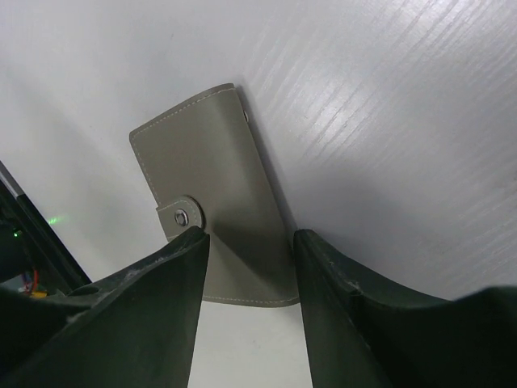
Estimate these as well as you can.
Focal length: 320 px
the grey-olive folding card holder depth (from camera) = 5.8 inches
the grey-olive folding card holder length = 4.1 inches
